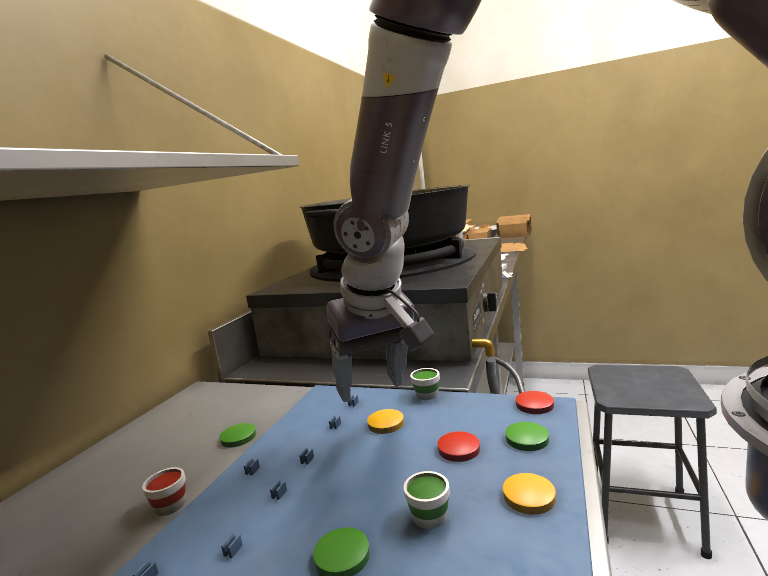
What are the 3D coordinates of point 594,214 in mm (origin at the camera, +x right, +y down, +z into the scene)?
(1057, -369, 2248)

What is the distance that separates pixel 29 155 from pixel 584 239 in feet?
7.73

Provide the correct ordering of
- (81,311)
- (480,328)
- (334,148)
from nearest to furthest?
(81,311) → (480,328) → (334,148)

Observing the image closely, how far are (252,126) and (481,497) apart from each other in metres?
0.97

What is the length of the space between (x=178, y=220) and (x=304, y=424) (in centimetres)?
48.1

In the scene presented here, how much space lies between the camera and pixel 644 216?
217.6cm

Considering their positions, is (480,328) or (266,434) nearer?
(266,434)

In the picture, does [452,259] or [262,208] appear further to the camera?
[262,208]

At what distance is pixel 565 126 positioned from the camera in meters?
2.19

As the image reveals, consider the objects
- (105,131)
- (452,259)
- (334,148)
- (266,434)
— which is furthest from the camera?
(334,148)

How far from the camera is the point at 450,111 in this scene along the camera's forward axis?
7.733 ft

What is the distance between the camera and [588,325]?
7.856 feet

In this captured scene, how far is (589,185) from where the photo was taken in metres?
2.22

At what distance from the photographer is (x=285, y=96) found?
4.031 feet

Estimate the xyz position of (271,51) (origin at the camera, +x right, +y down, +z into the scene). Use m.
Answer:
(-0.295, -0.620, 1.174)

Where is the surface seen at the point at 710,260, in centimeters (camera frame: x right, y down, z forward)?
(155.2, -13.1, 212.9)

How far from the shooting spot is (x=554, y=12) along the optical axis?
6.854ft

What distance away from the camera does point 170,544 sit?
0.45 metres

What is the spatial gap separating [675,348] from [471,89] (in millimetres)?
1681

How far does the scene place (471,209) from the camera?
2.45 meters

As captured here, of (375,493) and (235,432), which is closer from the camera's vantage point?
(375,493)

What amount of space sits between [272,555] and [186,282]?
596 mm

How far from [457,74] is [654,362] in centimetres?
180.6
